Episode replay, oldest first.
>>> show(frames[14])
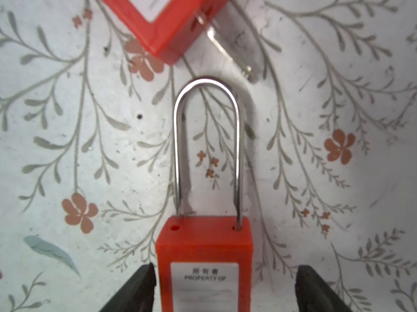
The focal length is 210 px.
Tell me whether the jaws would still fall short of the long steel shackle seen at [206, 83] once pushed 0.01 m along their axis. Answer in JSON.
{"estimate": true}

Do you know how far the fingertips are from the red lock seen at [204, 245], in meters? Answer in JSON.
{"estimate_m": 0.023}

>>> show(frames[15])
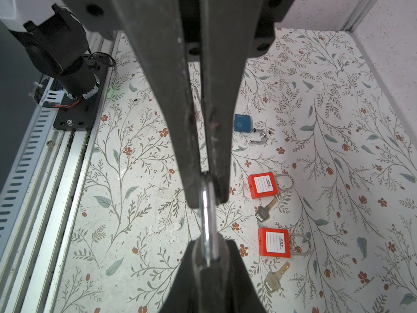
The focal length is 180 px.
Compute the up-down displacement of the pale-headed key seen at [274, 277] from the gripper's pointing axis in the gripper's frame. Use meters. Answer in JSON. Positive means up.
{"up_m": -0.213}

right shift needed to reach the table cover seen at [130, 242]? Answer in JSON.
{"estimate": false}

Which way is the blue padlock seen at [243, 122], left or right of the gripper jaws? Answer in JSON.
{"estimate": "right"}

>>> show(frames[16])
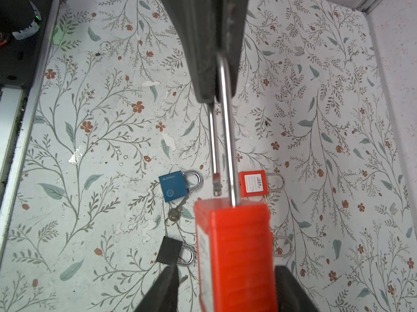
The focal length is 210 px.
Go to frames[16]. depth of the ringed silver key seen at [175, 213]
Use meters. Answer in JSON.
{"estimate_m": 0.318}

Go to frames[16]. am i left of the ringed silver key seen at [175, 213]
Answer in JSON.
{"estimate": false}

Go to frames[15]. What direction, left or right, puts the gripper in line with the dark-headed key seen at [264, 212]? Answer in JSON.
{"estimate": "right"}

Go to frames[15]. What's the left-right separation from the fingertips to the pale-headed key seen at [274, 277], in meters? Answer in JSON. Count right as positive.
{"right_m": 0.100}

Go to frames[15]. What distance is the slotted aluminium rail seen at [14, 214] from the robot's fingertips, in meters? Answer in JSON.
{"estimate_m": 0.380}

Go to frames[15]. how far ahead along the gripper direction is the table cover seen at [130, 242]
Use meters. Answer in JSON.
{"estimate_m": 0.134}

